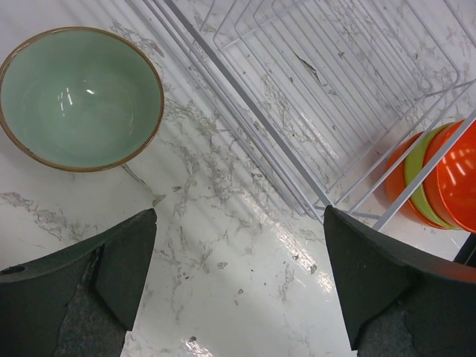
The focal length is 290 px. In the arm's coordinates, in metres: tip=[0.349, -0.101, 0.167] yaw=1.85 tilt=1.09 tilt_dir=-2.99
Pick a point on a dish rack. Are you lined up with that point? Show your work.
Dish rack: at (326, 82)
Going straight down, the gripper lands at: (205, 227)
Gap right in the picture ≈ 0.149 m
Gap up in the picture ≈ 0.181 m
Picture right, in the arm's axes = (cos(yaw), sin(yaw)) = (cos(1.85), sin(1.85)) = (-0.276, 0.961)
Picture up, in the arm's axes = (-sin(yaw), cos(yaw)) = (-0.961, -0.276)
Move = gap right × picture right + gap up × picture up = 0.149 × (-0.276, 0.961) + 0.181 × (-0.961, -0.276) = (-0.215, 0.093) m
Goal = tip + move = (0.349, -0.101) + (-0.215, 0.093) = (0.134, -0.008) m
Distance to move = √((-0.215)² + 0.093²) = 0.234 m
Lined up (within 0.02 m)? 0.234 ≥ 0.02, so no
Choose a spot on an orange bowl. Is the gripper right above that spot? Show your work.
Orange bowl: at (394, 184)
Going straight down, the gripper lands at: (205, 227)
Gap right in the picture ≈ 0.205 m
Gap up in the picture ≈ 0.046 m
Picture right, in the arm's axes = (cos(yaw), sin(yaw)) = (cos(1.85), sin(1.85)) = (-0.276, 0.961)
Picture up, in the arm's axes = (-sin(yaw), cos(yaw)) = (-0.961, -0.276)
Move = gap right × picture right + gap up × picture up = 0.205 × (-0.276, 0.961) + 0.046 × (-0.961, -0.276) = (-0.101, 0.184) m
Goal = tip + move = (0.349, -0.101) + (-0.101, 0.184) = (0.248, 0.083) m
Distance to move = √((-0.101)² + 0.184²) = 0.210 m
Lined up (within 0.02 m)? 0.210 ≥ 0.02, so no
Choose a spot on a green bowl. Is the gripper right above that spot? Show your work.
Green bowl: at (82, 93)
Going straight down, the gripper lands at: (205, 227)
Gap right in the picture ≈ -0.126 m
Gap up in the picture ≈ 0.130 m
Picture right, in the arm's axes = (cos(yaw), sin(yaw)) = (cos(1.85), sin(1.85)) = (-0.276, 0.961)
Picture up, in the arm's axes = (-sin(yaw), cos(yaw)) = (-0.961, -0.276)
Move = gap right × picture right + gap up × picture up = -0.126 × (-0.276, 0.961) + 0.130 × (-0.961, -0.276) = (-0.090, -0.157) m
Goal = tip + move = (0.349, -0.101) + (-0.090, -0.157) = (0.259, -0.258) m
Distance to move = √((-0.090)² + (-0.157)²) = 0.181 m
Lined up (within 0.02 m)? 0.181 ≥ 0.02, so no
